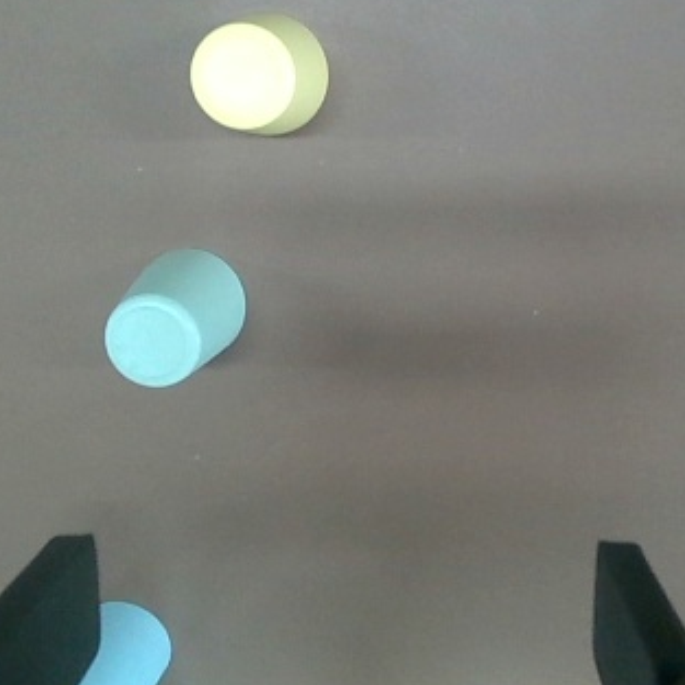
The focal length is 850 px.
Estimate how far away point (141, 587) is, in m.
0.616
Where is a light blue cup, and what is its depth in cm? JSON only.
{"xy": [178, 316], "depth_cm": 48.4}
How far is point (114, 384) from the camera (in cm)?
58.2
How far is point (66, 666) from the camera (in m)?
0.137
